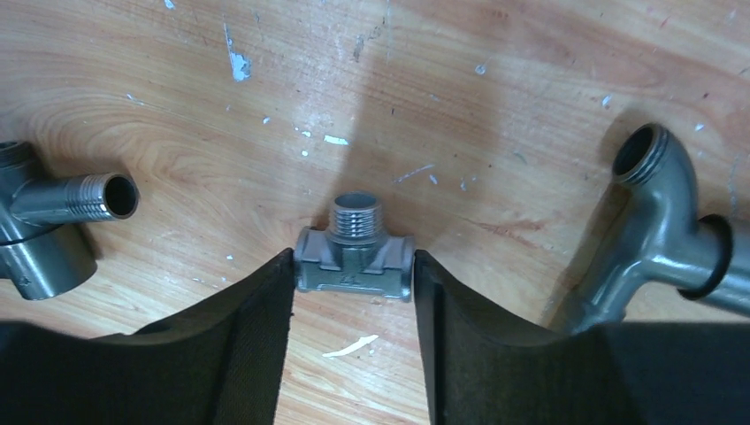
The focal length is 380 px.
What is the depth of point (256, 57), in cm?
12.8
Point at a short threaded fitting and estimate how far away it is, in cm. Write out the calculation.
Pixel: (357, 207)
Edge pixels: (330, 216), (382, 216)
Size in pixels = 382 - 330 = 52 px
True size ≈ 1.8 cm
Depth = focal length · true size / size in pixels = 380 · 1.8 / 52 = 13.2 cm
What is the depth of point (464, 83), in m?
0.121
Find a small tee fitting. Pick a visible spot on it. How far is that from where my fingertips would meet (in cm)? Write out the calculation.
Where the fingertips would meet: at (356, 260), depth ≈ 14.9 cm
Small tee fitting: at (352, 258), depth ≈ 13.3 cm
Ahead = object depth - fingertip depth = 13.3 - 14.9 = -1.6 cm
Right of the fingertips ≈ -0.1 cm
Down from the fingertips ≈ -0.3 cm
Total distance = √(ahead² + right² + down²) = √((-1.6)² + (-0.1)² + (-0.3)²) = 1.6 cm
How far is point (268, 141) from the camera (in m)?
0.142
